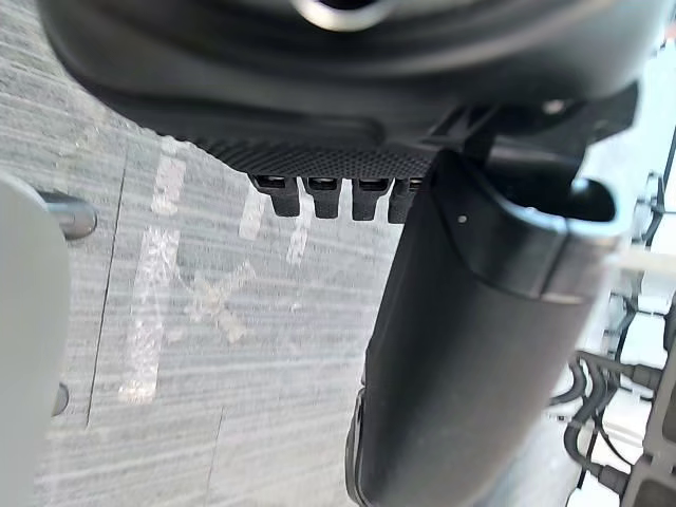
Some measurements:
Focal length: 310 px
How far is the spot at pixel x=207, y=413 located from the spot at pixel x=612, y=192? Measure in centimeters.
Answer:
About 77.1 centimeters apart.
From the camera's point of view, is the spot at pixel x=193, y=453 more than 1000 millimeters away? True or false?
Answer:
False
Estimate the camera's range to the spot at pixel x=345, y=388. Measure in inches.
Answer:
Looks like 35.0 inches.
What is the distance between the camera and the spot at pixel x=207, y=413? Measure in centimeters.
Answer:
Around 65.7 centimeters.
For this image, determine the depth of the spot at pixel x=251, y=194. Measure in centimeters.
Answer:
Its depth is about 64.2 centimeters.
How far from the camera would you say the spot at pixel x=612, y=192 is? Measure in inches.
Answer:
1.8 inches.
